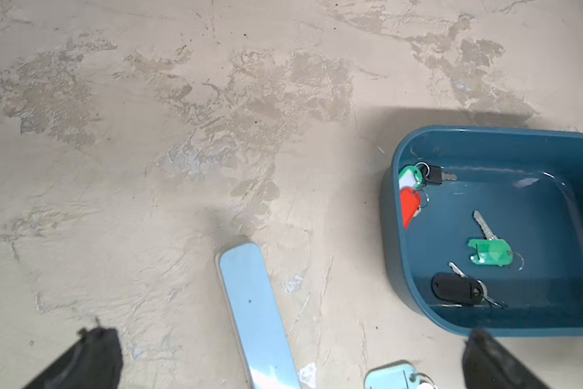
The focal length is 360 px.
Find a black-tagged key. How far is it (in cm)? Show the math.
Location: (454, 289)
Edge pixels: (431, 283), (483, 295)
Size in pixels = sqrt((483 - 431)^2 + (295 - 283)^2) = 53 px
True size ≈ 5.0 cm
Distance from the camera = focal length * true size / size in pixels = 360 * 5.0 / 53 = 34.0 cm
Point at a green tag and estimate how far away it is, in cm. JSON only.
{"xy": [493, 254], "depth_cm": 35.4}
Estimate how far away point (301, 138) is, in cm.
38.1
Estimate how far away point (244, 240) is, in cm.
33.6
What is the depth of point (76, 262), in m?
0.313
